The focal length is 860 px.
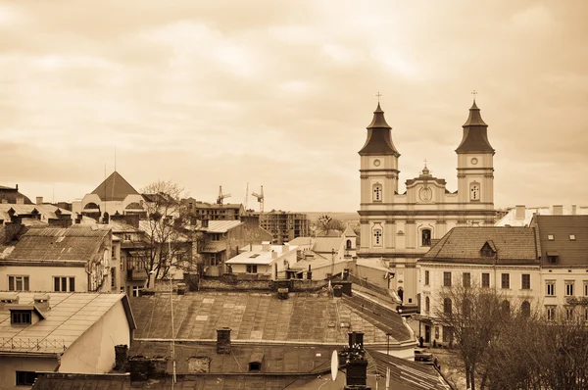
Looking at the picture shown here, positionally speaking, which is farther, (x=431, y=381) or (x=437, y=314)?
(x=437, y=314)

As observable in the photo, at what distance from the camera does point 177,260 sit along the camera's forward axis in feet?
203

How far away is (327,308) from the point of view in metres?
39.8

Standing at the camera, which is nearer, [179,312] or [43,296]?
[43,296]

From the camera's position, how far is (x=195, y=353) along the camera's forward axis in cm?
3512

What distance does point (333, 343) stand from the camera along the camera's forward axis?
36750mm

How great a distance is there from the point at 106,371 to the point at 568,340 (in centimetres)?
2302

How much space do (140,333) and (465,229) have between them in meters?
39.3

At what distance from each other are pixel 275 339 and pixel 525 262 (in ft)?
112

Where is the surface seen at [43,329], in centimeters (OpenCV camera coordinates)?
(-830, 447, 2853)

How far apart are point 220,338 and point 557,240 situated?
40551 mm

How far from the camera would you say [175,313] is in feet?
132

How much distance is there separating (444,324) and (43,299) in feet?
144

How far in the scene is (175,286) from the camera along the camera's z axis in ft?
141

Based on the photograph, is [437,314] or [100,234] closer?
[100,234]

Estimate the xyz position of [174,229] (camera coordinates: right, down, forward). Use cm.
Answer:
(-852, 249, 6162)

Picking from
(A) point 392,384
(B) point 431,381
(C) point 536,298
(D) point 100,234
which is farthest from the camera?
(C) point 536,298

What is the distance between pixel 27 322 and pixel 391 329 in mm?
17501

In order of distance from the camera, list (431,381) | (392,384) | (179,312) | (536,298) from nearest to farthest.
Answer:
(392,384), (431,381), (179,312), (536,298)

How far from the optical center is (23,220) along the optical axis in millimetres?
58281

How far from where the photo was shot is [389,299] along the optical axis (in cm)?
6059

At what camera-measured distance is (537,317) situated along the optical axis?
182 feet

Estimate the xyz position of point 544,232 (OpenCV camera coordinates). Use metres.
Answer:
(19.85, 2.99, 68.25)
